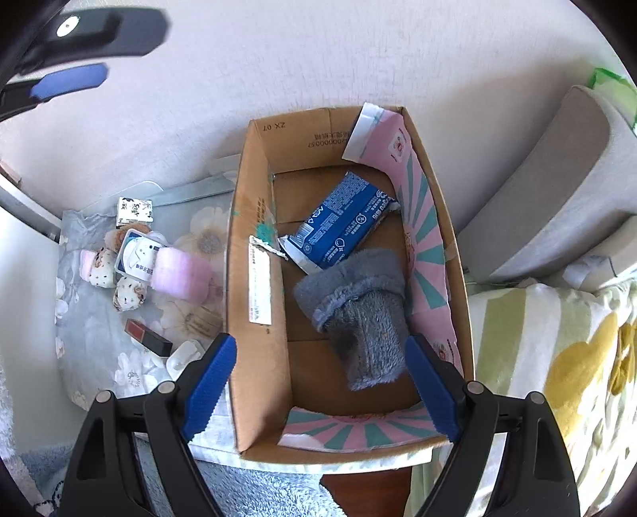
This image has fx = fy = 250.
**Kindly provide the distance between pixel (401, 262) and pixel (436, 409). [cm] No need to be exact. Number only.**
19

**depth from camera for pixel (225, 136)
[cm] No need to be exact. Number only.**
25

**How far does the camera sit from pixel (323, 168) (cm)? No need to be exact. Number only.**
28

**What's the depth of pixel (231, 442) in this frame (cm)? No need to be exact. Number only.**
20

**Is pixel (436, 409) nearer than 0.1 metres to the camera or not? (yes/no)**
Yes

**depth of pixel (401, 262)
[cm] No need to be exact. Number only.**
24

